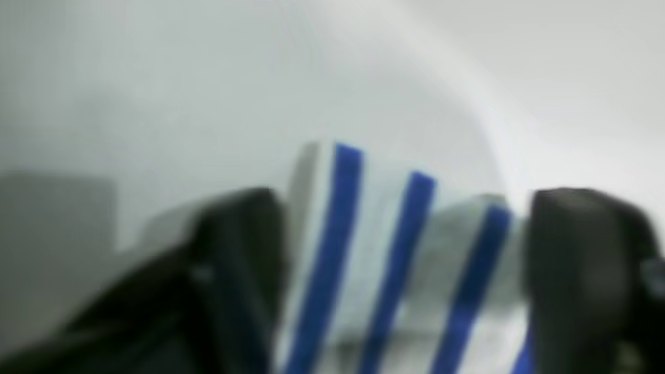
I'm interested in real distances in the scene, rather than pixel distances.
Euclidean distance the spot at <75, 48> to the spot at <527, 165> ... 95 millimetres
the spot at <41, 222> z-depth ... 120 millimetres
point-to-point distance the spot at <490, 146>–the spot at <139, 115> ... 72 millimetres
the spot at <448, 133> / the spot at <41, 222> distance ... 83 millimetres
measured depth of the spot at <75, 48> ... 123 millimetres
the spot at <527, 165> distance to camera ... 122 millimetres
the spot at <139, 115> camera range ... 122 millimetres
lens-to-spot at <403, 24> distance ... 123 millimetres
